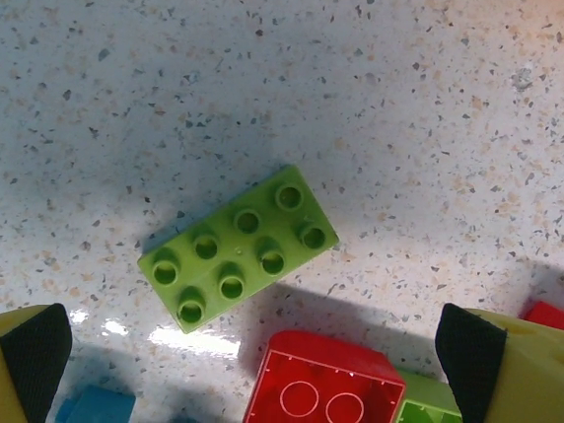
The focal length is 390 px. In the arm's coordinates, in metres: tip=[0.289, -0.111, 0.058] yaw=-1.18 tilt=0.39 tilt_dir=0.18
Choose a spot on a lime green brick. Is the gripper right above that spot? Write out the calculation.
Lime green brick: at (239, 246)
Going straight down, the gripper lands at: (244, 276)
Error right in the image ≈ -0.001 m
Error up in the image ≈ 0.010 m
Image right, in the arm's axes = (cos(yaw), sin(yaw)) = (cos(-1.18), sin(-1.18)) = (0.381, -0.925)
Image up, in the arm's axes = (-sin(yaw), cos(yaw)) = (0.925, 0.381)
Move = error right × image right + error up × image up = -0.001 × (0.381, -0.925) + 0.010 × (0.925, 0.381) = (0.009, 0.005) m
Goal = tip + move = (0.289, -0.111) + (0.009, 0.005) = (0.298, -0.106) m
Distance to move = √(0.009² + 0.005²) = 0.010 m
Lined up (within 0.02 m)? 0.010 < 0.02, so yes
